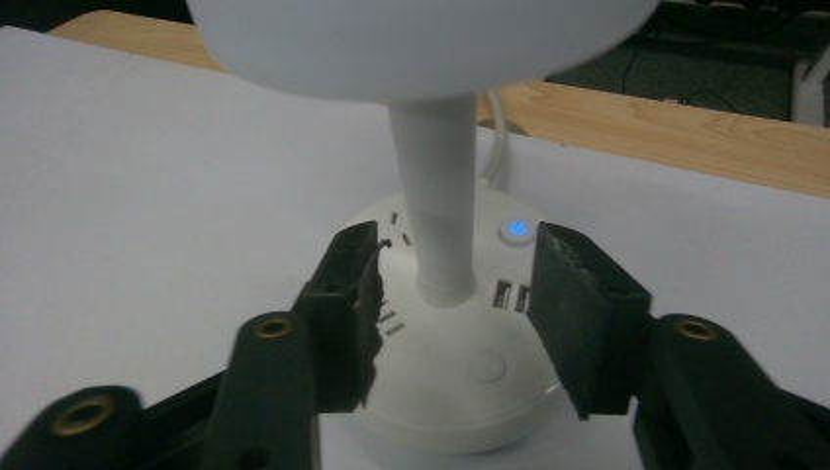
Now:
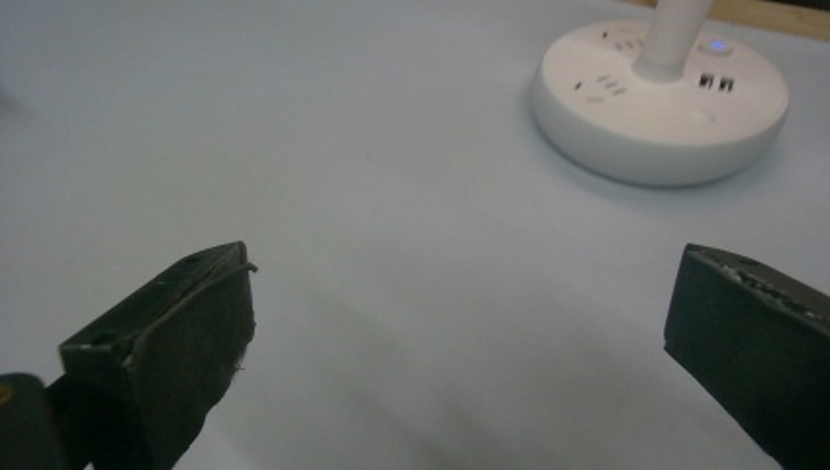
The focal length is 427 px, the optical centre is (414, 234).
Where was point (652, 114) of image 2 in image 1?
[430, 367]
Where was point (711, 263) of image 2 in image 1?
on the gripper
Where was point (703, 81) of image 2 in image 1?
[501, 290]
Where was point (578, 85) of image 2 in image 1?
hidden
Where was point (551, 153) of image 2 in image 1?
hidden
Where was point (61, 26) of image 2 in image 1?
out of view
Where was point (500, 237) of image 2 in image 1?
out of view
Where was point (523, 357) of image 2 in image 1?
out of view
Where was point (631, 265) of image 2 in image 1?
out of view
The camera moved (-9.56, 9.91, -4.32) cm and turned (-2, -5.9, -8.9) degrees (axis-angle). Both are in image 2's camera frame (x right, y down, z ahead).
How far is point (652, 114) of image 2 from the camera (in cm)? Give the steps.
In image 1: (430, 367)
Lens distortion: small
Without the rotation = (430, 367) rotated by (2, 5.9, 8.9) degrees = (454, 356)
Parallax in y = 356 - 114 = 242 px
Pixels from centre = 356 - 234 = 122 px
Depth = (focal length × move down - pixels from centre × move ahead) / parallax = (427 × 9.91 - 122 × (-4.32)) / 242 = (4231.57 - (-527.04)) / 242 = 4758.61 / 242 = 19.7 cm
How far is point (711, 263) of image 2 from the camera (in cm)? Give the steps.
In image 1: it moves with the camera, so can't triangulate
Depth ≈ 7.7 cm
